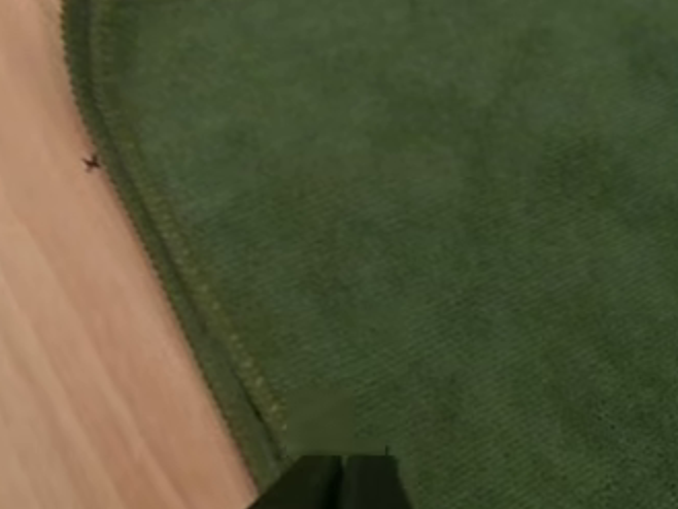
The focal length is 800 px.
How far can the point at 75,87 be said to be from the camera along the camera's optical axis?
0.232m

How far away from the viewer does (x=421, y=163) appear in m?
0.246

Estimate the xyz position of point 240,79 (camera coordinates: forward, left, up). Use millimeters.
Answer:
(243, 28, 51)

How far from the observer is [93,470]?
201 millimetres

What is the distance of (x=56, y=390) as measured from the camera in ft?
0.676

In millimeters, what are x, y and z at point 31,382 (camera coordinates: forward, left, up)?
(206, 75, -32)

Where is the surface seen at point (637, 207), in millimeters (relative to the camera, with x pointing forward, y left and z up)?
(259, -100, 16)

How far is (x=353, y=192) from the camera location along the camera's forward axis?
0.238 meters

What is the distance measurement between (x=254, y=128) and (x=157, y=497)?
0.105 meters

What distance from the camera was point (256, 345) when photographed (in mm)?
216

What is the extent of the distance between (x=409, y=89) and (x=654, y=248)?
0.314ft

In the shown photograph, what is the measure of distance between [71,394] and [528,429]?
0.123 metres

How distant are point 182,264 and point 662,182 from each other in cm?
16.1

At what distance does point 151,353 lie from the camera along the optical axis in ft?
0.701

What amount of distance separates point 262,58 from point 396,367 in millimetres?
101

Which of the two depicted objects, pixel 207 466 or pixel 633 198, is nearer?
pixel 207 466

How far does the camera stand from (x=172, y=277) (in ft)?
0.721

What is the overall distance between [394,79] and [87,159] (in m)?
0.094

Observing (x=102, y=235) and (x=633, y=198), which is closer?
(x=102, y=235)

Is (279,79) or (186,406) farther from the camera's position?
(279,79)

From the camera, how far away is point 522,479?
0.219 meters
